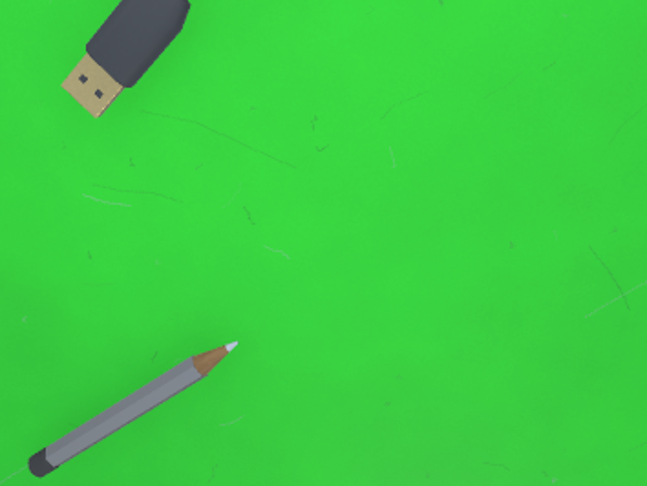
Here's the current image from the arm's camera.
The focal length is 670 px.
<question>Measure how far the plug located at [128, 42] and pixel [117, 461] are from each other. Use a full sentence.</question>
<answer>Measured point to point, the plug located at [128, 42] and pixel [117, 461] are 5.3 inches apart.</answer>
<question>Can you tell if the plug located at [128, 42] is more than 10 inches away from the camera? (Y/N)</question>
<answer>N</answer>
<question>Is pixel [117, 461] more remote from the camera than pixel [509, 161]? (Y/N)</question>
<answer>Y</answer>
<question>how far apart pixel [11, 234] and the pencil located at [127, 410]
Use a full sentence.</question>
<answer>The distance separating pixel [11, 234] and the pencil located at [127, 410] is roughly 2.5 inches.</answer>
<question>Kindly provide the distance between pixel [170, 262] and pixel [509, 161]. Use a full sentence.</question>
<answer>Pixel [509, 161] lies at a distance from pixel [170, 262] of about 3.9 inches.</answer>
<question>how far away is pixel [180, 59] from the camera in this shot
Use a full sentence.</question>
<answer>From where the picture was taken, pixel [180, 59] is about 7.0 inches away.</answer>
